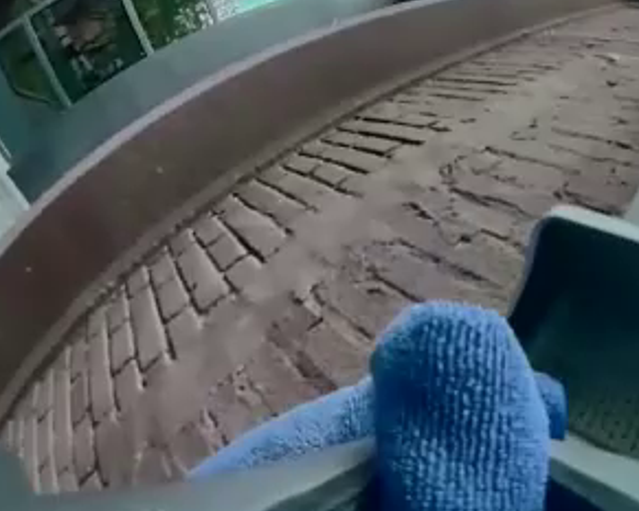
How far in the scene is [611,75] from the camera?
0.608 meters

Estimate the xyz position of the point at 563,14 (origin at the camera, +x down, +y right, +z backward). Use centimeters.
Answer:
(-136.0, 113.9, -121.9)

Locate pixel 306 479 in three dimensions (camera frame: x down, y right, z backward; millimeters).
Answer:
(53, -7, -74)

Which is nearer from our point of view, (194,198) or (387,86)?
(194,198)

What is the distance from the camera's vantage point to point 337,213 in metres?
0.571

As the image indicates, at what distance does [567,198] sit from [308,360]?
40.1 centimetres

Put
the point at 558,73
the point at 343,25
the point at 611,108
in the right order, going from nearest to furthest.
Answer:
1. the point at 611,108
2. the point at 558,73
3. the point at 343,25

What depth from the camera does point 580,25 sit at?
3.613 feet

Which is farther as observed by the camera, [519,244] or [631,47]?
[631,47]

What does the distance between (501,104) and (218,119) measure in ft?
2.224

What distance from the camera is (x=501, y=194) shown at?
1.409 feet

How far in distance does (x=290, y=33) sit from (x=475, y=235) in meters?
3.997

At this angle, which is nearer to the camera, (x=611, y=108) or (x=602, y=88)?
(x=611, y=108)

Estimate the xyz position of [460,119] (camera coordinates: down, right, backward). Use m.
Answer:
(-0.313, 0.291, -0.667)

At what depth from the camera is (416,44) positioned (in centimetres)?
97.7

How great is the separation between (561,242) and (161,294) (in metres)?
0.674

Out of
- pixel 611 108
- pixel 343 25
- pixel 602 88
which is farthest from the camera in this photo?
pixel 343 25

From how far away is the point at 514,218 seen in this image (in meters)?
0.382

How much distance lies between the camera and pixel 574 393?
0.099 m

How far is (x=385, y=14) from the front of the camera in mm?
911

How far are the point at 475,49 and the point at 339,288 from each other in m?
1.167

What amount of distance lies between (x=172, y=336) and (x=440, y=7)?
4.033 feet

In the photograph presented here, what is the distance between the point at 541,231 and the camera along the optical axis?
4.70 inches
